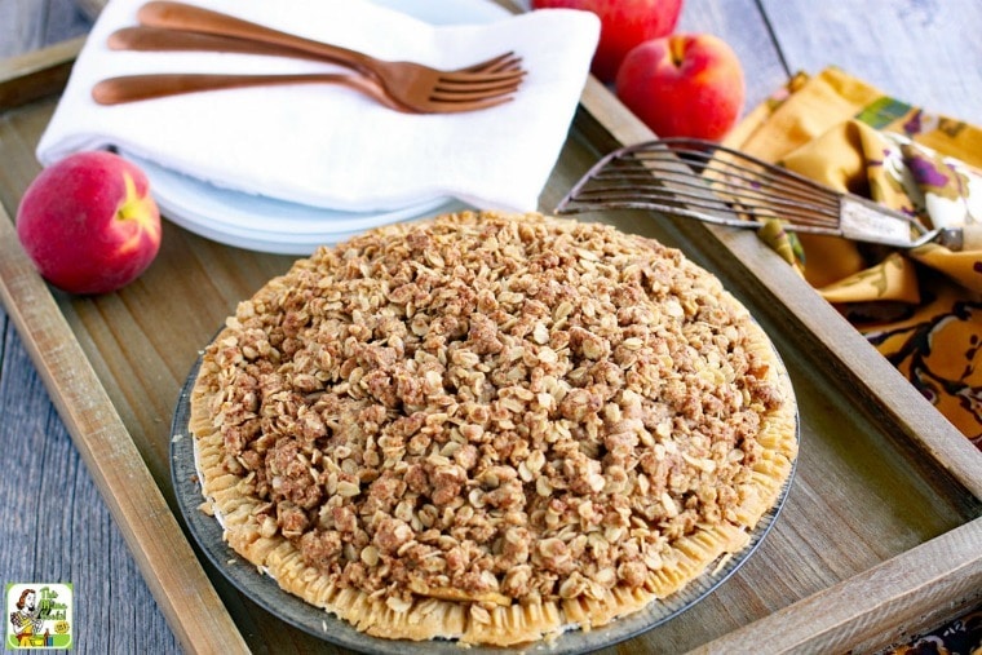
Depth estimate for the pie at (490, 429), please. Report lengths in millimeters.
That's 606 millimeters.
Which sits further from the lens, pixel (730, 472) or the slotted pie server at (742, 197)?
Probably the slotted pie server at (742, 197).
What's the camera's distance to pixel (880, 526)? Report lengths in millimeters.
The camera is 672 millimeters from pixel (880, 526).
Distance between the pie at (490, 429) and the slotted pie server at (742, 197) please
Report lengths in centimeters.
Approximately 22.4 centimeters.
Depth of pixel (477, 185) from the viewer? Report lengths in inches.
It's about 30.2 inches away.
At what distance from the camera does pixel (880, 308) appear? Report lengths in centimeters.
Pixel (880, 308) sits about 76.5 centimeters away.
